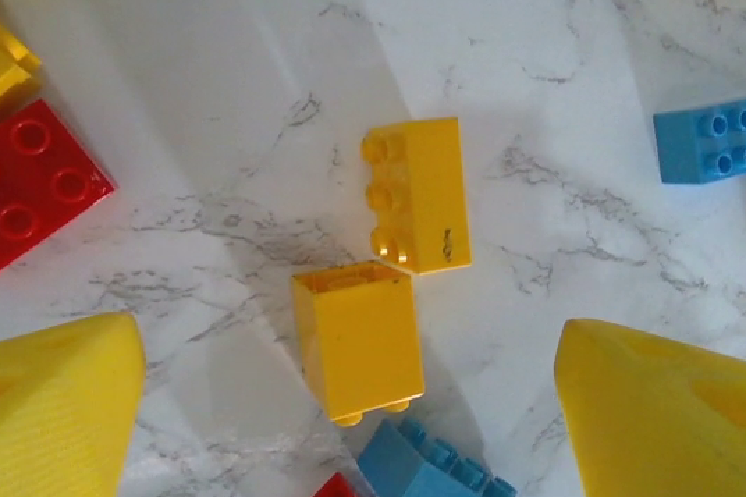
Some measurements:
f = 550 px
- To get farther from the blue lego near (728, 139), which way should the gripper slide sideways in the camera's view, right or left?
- left
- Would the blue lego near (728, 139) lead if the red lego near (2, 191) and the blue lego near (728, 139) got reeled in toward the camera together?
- no
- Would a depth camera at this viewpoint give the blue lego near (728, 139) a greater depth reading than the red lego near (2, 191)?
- yes
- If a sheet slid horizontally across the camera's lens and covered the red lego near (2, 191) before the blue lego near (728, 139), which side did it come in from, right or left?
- left
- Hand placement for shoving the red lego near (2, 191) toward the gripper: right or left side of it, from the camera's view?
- left
